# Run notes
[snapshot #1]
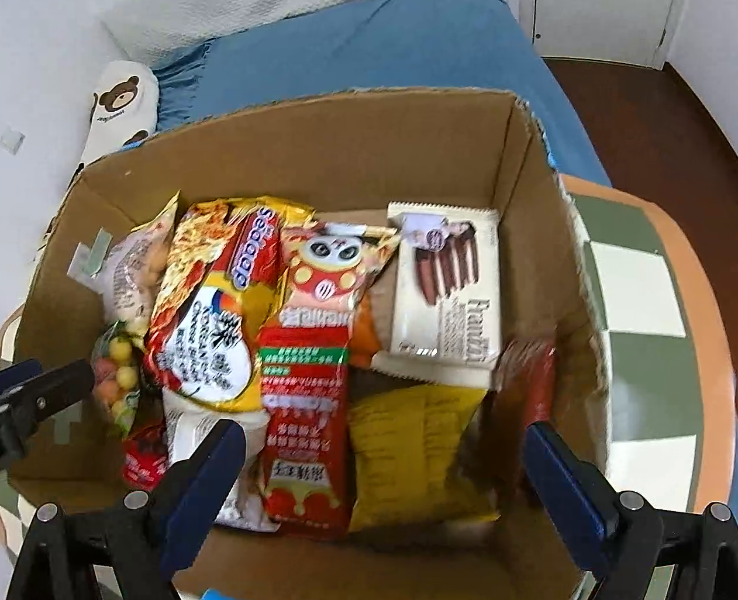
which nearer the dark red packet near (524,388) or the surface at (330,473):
the dark red packet near (524,388)
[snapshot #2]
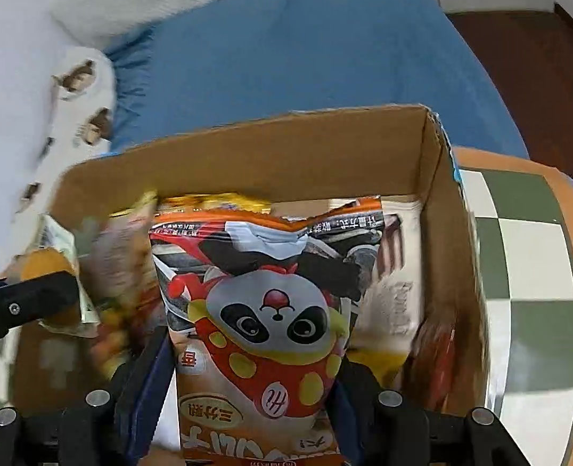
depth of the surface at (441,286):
21.1 cm
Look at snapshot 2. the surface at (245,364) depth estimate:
9.5 cm
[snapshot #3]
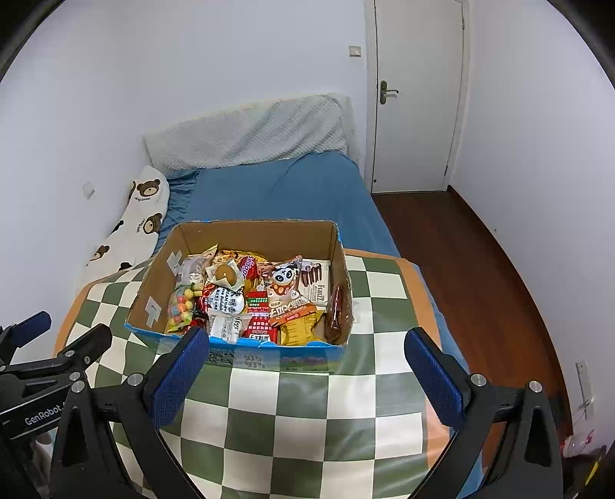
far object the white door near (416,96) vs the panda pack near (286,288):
the white door
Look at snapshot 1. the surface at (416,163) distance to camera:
22.9 cm
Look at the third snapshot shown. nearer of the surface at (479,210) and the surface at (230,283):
the surface at (230,283)
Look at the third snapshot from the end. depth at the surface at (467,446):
18.9 cm
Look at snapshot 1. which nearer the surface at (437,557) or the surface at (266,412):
the surface at (437,557)
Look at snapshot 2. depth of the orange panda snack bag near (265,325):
9.3 cm
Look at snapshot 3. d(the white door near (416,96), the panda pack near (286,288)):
187.0 cm
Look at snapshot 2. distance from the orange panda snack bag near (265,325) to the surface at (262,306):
0.6 cm
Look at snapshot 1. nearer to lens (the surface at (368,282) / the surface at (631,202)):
the surface at (368,282)
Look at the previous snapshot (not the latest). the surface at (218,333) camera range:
9.4 cm
